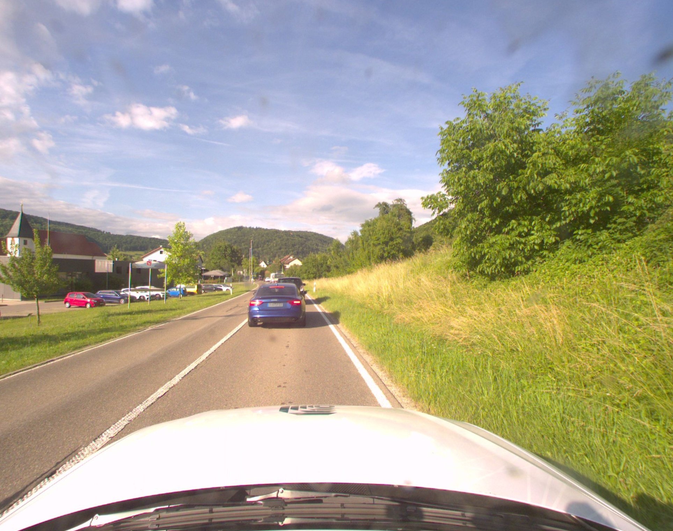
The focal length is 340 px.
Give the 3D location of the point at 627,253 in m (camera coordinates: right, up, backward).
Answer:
(6.45, 0.24, -8.34)

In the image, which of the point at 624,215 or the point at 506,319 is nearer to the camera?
the point at 506,319

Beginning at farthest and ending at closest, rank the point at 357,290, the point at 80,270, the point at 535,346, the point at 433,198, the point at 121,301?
the point at 80,270 → the point at 121,301 → the point at 357,290 → the point at 433,198 → the point at 535,346

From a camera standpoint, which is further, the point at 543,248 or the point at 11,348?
the point at 543,248

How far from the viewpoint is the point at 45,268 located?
46.8 feet

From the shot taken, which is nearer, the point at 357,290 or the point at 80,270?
the point at 357,290

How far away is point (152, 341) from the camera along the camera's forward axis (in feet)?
25.8

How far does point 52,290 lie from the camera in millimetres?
14950

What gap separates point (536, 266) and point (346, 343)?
6.69 meters

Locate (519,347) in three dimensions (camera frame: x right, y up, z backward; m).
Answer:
(2.74, -1.24, -5.40)

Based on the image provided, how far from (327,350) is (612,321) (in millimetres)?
4575

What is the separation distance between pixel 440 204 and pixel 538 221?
157 inches

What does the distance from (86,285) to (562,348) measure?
51.7 meters

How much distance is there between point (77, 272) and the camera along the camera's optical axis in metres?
42.5

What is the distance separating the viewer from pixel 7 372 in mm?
5187

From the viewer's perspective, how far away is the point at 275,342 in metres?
8.02

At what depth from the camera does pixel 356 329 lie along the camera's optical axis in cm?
884

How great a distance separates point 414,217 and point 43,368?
268ft

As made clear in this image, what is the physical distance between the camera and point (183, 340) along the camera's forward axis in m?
7.98

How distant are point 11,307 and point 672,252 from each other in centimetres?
4425

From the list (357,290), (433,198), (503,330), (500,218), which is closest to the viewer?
(503,330)

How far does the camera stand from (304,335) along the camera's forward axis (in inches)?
352

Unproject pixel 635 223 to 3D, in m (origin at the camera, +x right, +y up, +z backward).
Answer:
(7.52, 1.02, -9.50)
